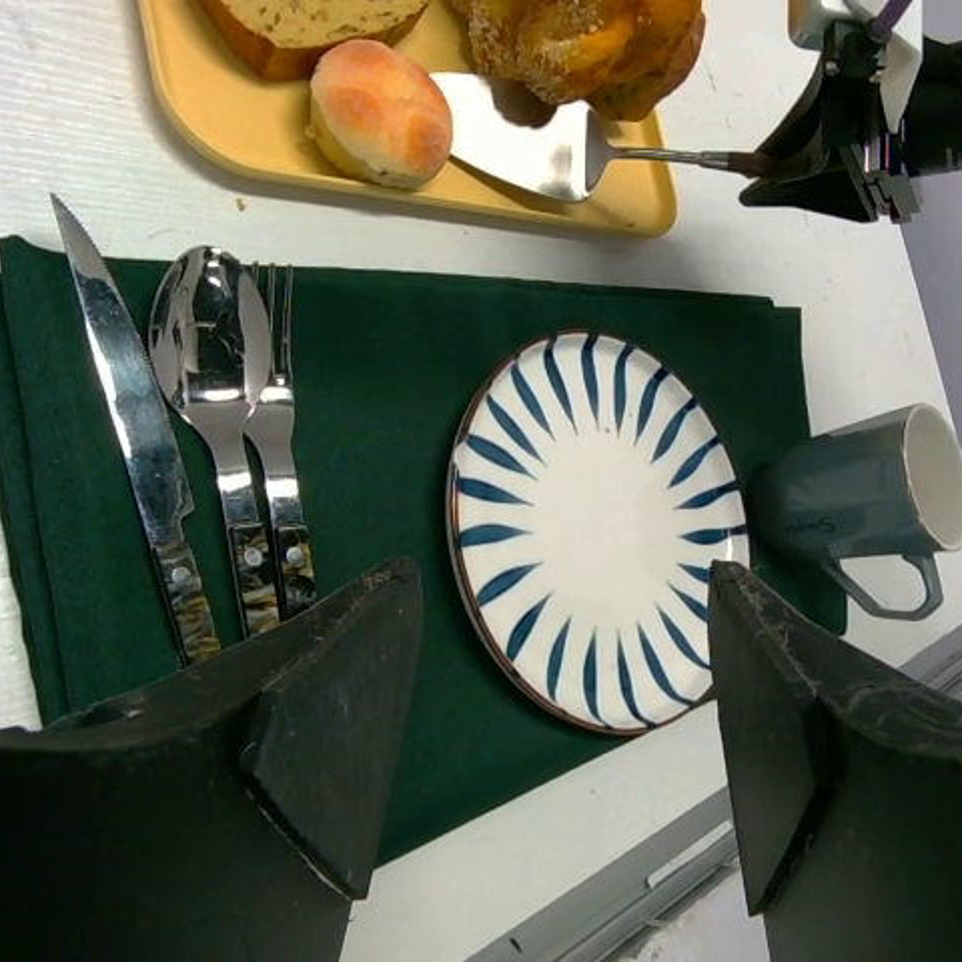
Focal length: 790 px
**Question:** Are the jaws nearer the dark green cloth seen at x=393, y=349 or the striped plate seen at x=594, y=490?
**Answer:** The dark green cloth.

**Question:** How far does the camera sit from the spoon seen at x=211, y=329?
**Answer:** 273 mm.

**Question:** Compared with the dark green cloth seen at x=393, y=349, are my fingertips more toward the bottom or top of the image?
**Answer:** Bottom.

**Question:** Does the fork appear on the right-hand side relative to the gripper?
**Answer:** No.

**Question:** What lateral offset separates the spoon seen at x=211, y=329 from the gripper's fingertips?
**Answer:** Left: 128 mm.

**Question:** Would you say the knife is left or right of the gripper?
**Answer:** Left.

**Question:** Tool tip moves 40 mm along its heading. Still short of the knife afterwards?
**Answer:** Yes.

